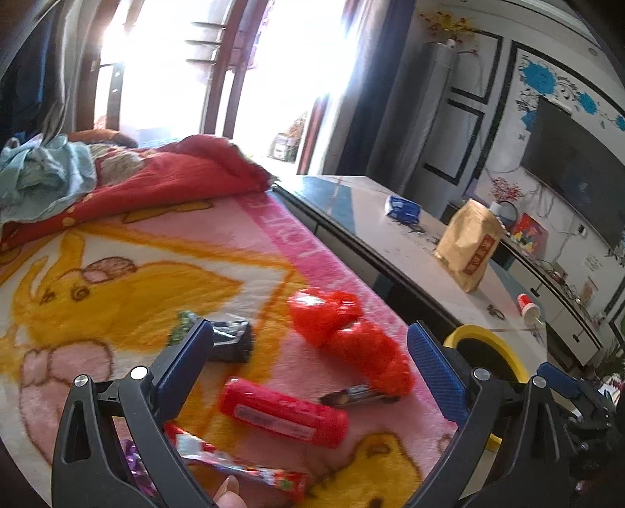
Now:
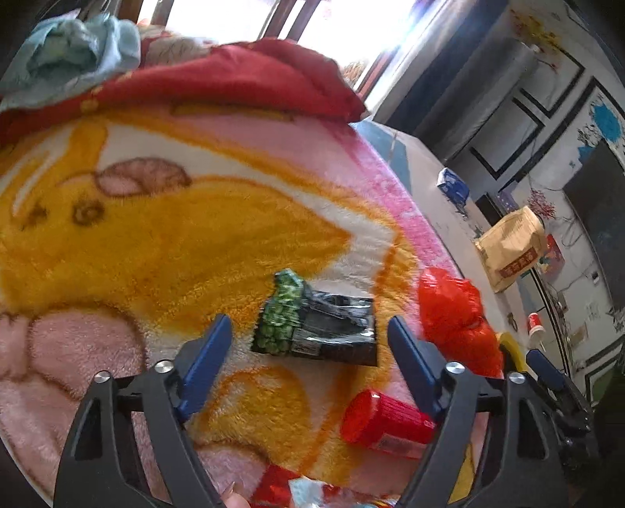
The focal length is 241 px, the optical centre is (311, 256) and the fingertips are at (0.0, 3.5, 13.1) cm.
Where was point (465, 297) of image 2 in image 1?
[333, 304]
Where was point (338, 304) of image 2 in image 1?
[220, 326]
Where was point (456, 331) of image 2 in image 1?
[332, 333]
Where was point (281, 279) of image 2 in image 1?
[182, 315]
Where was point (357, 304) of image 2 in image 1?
[233, 325]
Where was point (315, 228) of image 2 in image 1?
[214, 283]
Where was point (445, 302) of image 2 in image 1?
[308, 313]
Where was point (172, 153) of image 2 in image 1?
[125, 252]
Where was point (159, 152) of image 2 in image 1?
[117, 252]
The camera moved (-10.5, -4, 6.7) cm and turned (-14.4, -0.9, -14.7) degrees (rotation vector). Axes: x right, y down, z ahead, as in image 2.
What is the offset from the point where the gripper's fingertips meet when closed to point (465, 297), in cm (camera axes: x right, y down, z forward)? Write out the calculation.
In image 1: (333, 304)
Lens distortion: too large to triangulate
Depth by eye ≈ 16.0 cm
Right of the camera ≈ 12.2 cm
Down from the camera ≈ 3.2 cm
From the fingertips = (right, down, depth) − fingertips = (12.2, 3.2, 16.0) − (0.0, 3.5, 13.1) = (12.2, -0.3, 2.9) cm
Between the fingers? no
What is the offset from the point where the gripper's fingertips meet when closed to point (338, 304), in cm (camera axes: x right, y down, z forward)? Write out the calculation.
In image 1: (220, 326)
Lens distortion: too large to triangulate
Depth by eye ≈ 13.8 cm
Right of the camera = (x − centre x) × depth / focal length = (338 − 311) × 13.8 / 241 = 1.5 cm
Down from the camera = (y − centre y) × depth / focal length = (304 − 256) × 13.8 / 241 = 2.7 cm
From the fingertips = (right, down, depth) − fingertips = (1.5, 2.7, 13.8) − (0.0, 3.5, 13.1) = (1.5, -0.8, 0.7) cm
Between the fingers? maybe
